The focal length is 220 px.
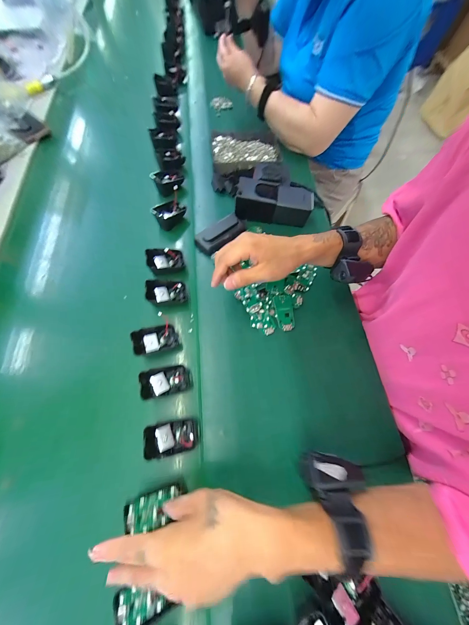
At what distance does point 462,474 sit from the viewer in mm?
216

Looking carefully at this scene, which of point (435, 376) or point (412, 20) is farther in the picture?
point (412, 20)

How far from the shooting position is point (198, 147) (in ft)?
1.839

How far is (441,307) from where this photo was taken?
225 millimetres

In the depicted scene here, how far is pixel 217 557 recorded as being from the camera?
19.1 cm

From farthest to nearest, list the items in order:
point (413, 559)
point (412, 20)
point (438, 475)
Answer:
point (412, 20), point (438, 475), point (413, 559)

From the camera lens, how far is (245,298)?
39.6 cm

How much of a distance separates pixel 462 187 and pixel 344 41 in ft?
1.622

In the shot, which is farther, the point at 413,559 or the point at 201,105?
the point at 201,105

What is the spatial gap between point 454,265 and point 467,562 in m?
0.271

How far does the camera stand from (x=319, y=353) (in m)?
0.418

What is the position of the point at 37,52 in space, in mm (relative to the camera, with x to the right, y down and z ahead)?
(-735, -971, 819)

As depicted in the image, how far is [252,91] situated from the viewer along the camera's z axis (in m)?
0.545

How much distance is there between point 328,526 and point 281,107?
76.0cm

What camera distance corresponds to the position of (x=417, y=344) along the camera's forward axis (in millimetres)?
266

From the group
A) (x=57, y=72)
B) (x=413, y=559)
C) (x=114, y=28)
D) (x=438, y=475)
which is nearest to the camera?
(x=413, y=559)

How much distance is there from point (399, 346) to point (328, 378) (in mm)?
142

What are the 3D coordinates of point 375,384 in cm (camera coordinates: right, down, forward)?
(24.2, 12.4, 37.6)

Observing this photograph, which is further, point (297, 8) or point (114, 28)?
point (114, 28)

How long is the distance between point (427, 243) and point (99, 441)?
2.538 ft

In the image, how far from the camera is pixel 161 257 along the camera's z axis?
42.1cm

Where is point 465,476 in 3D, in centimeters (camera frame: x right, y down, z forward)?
(22.4, 15.9, 21.3)

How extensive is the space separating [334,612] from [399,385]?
0.271m
